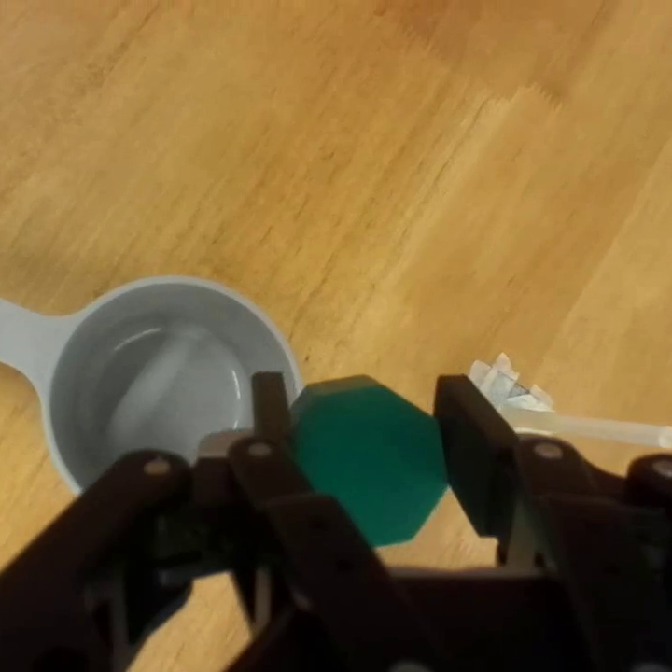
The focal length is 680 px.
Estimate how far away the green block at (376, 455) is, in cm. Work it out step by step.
Real size ≈ 4.1 cm
Endpoints: (306, 388), (431, 509)
Size in pixels = √((431 − 306)² + (509 − 388)²) = 174 px
Distance from the camera = focal length × real size / size in pixels = 680 × 4.1 / 174 = 16.0 cm
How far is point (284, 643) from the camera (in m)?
0.084
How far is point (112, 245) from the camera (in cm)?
28.6
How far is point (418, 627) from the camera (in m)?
0.075
